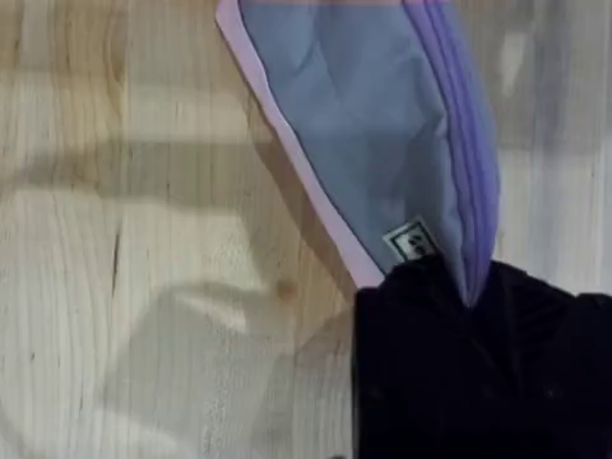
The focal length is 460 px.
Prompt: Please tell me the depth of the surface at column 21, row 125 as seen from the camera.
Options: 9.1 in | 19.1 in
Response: 9.1 in

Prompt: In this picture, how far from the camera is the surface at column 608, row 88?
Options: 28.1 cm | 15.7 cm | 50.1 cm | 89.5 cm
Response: 28.1 cm

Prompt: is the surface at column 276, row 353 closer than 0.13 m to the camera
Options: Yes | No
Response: No

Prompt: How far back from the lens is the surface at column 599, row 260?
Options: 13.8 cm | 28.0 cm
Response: 28.0 cm

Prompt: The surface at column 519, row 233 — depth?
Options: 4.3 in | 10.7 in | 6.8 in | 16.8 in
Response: 10.7 in

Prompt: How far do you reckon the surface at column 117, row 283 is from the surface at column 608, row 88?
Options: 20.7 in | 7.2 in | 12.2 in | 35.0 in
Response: 12.2 in

